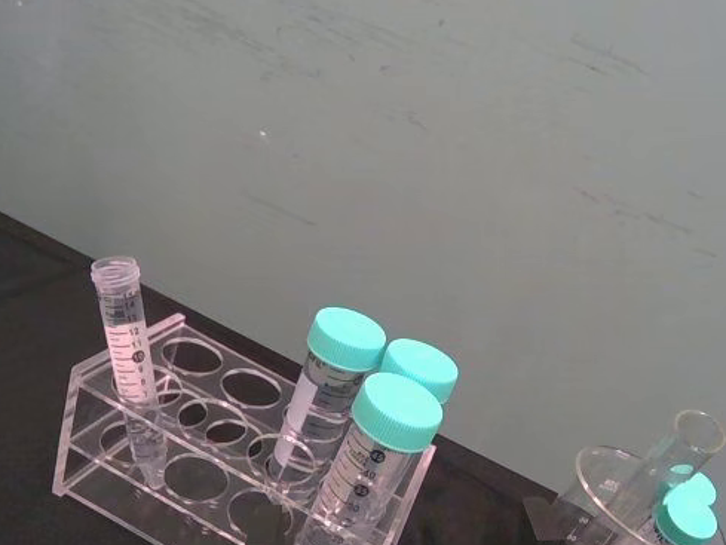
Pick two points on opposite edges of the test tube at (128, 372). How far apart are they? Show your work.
Real size ≈ 1.6 cm
Edge pixels: (115, 376), (152, 368)
Size in the image = sqrt((152 - 115)^2 + (376 - 368)^2) = 38 px
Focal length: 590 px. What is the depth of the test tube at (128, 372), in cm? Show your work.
Distance from the camera = focal length * real size / size in the image = 590 * 1.6 / 38 = 24.8 cm
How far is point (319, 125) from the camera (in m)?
0.736
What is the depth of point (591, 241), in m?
0.681
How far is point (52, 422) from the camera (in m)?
0.321
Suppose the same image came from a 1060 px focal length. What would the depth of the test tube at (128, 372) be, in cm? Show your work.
Distance from the camera = focal length * real size / size in the image = 1060 * 1.6 / 38 = 44.6 cm
